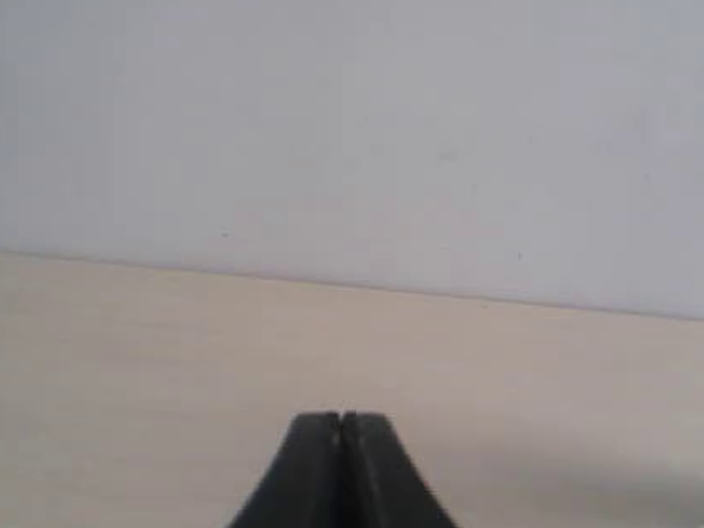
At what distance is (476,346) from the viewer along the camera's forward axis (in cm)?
64.7

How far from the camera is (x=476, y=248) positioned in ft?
2.337

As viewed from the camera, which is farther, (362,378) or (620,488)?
(362,378)

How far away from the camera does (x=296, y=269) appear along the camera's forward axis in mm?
713

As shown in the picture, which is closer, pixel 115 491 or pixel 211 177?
pixel 115 491

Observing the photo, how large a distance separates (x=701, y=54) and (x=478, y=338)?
0.904 feet

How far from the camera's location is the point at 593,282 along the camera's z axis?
0.736m

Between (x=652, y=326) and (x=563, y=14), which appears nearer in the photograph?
(x=563, y=14)

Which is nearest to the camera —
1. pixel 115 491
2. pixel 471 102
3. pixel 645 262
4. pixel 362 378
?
pixel 115 491

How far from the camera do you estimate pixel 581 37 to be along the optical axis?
24.81 inches

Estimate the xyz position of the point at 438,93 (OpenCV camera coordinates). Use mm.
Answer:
(67, -132, 644)

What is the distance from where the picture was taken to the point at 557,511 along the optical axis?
1.537 feet

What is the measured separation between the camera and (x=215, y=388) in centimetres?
54.2

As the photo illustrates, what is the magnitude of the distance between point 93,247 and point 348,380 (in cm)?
26.0

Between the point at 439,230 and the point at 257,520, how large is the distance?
624 mm

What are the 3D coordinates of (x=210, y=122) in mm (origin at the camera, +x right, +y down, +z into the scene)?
(-110, -110, 643)

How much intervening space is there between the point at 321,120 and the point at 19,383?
0.959ft

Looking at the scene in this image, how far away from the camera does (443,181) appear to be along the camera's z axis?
0.680 meters

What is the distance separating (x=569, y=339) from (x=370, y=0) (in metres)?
0.310

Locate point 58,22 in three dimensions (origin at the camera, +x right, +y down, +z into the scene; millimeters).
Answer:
(-212, -174, 599)

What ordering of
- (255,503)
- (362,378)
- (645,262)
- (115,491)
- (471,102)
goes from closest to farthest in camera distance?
(255,503) < (115,491) < (362,378) < (471,102) < (645,262)

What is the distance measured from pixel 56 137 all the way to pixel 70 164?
2.4 centimetres

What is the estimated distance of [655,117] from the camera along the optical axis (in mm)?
665
